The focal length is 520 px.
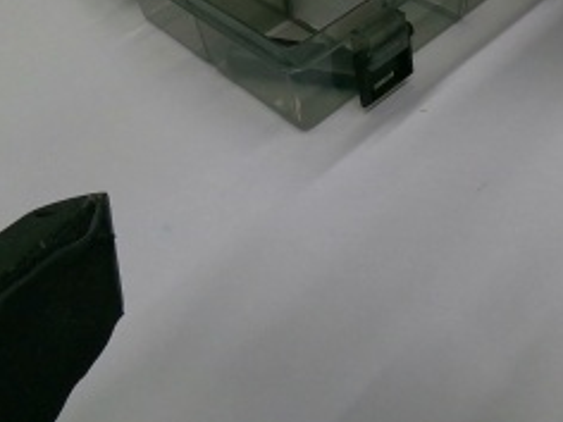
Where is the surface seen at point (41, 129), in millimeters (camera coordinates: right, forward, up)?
(-103, 236, 35)

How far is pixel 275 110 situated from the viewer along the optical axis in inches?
8.47

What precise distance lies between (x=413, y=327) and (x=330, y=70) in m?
0.096

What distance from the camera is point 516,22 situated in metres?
0.224

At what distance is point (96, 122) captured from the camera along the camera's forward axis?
0.763 feet

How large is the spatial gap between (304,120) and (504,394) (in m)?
0.119

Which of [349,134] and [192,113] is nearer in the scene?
[349,134]

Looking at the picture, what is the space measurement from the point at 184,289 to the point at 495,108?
0.444 ft

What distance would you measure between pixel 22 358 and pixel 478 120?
0.175m

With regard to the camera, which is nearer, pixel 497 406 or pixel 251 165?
pixel 497 406

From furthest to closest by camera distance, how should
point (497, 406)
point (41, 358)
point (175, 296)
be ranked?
point (175, 296) → point (497, 406) → point (41, 358)

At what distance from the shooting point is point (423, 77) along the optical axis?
0.214 m

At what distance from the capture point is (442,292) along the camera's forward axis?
0.157 metres

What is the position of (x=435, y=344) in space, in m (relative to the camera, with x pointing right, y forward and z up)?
(0.045, 0.148, -0.039)

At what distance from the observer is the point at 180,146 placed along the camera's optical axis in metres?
0.215

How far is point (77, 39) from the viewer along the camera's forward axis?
273 mm

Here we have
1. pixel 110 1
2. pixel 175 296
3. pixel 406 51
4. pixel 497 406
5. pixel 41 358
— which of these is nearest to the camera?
pixel 41 358

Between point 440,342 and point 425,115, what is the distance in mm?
94

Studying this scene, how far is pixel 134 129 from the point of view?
22.6cm

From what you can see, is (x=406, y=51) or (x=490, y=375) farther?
(x=406, y=51)

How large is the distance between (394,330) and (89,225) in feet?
0.329

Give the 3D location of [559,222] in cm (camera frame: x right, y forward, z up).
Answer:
(9.2, 16.2, -0.4)

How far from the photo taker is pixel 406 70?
204mm
